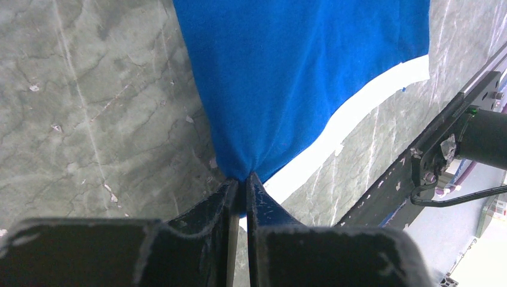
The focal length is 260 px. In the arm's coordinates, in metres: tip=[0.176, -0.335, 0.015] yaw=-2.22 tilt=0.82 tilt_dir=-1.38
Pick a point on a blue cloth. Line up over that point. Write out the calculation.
Blue cloth: pixel (287, 55)
Where the gripper would land: (238, 172)
Error right in the image ≈ 0.027 m
Error up in the image ≈ 0.067 m
Image right, in the arm's axes = (cos(yaw), sin(yaw)) = (cos(-2.22), sin(-2.22)) = (-0.605, -0.797)
Image up, in the arm's axes = (-sin(yaw), cos(yaw)) = (0.797, -0.605)
Move = error right × image right + error up × image up = 0.027 × (-0.605, -0.797) + 0.067 × (0.797, -0.605) = (0.037, -0.062) m
Target = tip + move = (0.176, -0.335) + (0.037, -0.062) = (0.213, -0.397) m
Distance to move = √(0.037² + (-0.062)²) = 0.072 m
Lined up before moving (within 0.02 m)? 0.072 ≥ 0.02, so no
